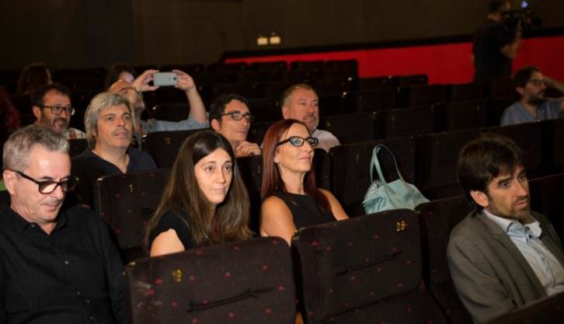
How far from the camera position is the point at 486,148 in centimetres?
277

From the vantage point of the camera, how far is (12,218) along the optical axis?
7.87 ft

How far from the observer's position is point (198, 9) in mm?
15375

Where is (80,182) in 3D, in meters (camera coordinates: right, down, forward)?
(-0.90, 0.09, 3.49)

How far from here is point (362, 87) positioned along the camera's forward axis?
29.8ft

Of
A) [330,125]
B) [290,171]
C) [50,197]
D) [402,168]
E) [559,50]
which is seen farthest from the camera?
[559,50]

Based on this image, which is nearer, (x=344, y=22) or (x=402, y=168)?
(x=402, y=168)

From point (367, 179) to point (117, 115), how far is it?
132 cm

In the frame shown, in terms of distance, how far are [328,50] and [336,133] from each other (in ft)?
31.4

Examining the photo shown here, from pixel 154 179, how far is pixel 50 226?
2.39 ft

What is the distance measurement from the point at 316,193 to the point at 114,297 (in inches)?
43.8

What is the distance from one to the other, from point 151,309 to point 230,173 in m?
0.86

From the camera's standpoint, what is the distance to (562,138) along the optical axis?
503 cm

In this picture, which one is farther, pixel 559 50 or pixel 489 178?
pixel 559 50

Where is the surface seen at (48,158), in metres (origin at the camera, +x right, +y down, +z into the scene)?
(-0.71, -0.01, 2.40)

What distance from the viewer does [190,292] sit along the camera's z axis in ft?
6.75

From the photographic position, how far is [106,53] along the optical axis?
12250 mm

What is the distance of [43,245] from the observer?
242 cm

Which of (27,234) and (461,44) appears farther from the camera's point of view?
(461,44)

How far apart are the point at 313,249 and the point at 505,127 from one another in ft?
8.91

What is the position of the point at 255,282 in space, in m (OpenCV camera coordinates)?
(-0.07, 0.34, 2.18)

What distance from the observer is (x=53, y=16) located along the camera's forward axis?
14.0m

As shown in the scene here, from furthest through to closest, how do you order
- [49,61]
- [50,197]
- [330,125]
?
[49,61] > [330,125] > [50,197]
